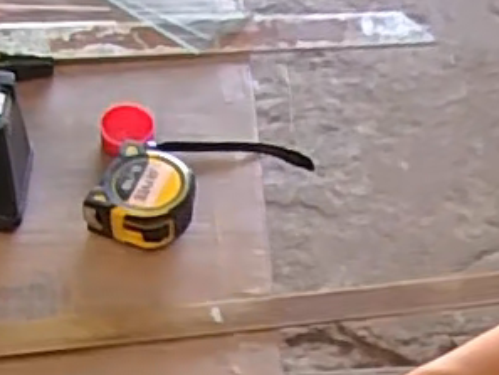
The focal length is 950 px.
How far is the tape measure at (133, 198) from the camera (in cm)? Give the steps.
Opposite edges: (84, 198), (195, 198)
Actual size ~ 7.7 cm
Apparent size = 195 - 84 = 111 px
Depth = focal length * actual size / apparent size = 950 * 7.7 / 111 = 65.9 cm
